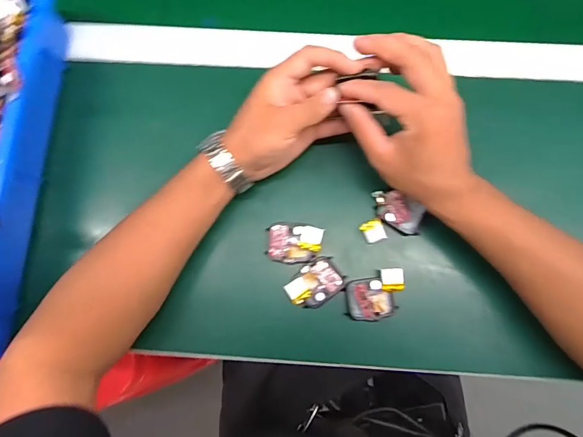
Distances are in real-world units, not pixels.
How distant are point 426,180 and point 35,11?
0.377 metres

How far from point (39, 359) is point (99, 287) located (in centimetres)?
6.5

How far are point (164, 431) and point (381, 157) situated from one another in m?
0.492

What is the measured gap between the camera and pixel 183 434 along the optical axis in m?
0.553

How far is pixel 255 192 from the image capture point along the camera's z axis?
0.381m

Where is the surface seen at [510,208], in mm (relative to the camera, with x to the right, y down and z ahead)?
(181, -9, 306)

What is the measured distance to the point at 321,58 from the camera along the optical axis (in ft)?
0.990

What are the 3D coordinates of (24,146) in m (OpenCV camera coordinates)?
(-0.247, -0.067, 0.358)

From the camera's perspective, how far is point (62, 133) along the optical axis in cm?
40.3

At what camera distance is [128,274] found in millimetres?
318

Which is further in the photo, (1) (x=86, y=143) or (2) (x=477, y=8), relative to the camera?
(2) (x=477, y=8)

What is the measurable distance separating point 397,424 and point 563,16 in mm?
601

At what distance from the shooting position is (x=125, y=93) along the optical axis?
0.438 metres

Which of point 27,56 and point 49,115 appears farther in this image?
point 49,115

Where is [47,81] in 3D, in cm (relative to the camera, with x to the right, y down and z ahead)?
(-24.0, -13.5, 38.1)

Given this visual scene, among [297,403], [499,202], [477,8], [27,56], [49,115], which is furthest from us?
[477,8]

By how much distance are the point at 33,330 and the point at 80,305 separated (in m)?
0.041

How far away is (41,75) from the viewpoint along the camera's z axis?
363mm

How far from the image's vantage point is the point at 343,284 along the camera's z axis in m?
0.357

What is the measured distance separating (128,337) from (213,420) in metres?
0.318

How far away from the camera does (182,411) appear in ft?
1.850

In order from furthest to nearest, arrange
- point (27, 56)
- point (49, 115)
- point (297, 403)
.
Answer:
point (297, 403), point (49, 115), point (27, 56)
